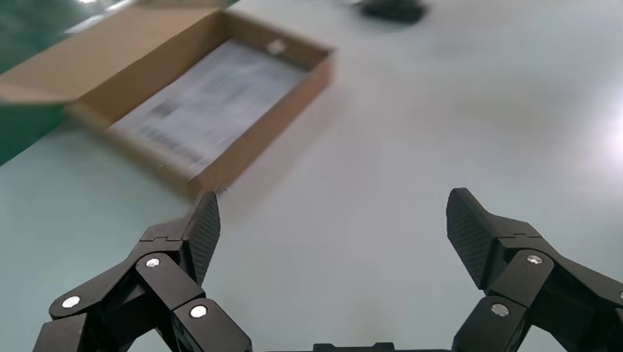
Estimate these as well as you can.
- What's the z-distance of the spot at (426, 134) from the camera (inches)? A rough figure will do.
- 16 inches
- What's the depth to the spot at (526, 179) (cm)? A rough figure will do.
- 36 centimetres
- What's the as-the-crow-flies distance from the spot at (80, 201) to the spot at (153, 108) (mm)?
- 145 millimetres
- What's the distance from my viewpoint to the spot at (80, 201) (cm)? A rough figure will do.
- 38 centimetres
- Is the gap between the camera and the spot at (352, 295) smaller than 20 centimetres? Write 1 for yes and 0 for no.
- 0
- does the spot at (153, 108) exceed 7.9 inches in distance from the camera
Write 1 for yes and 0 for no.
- 1
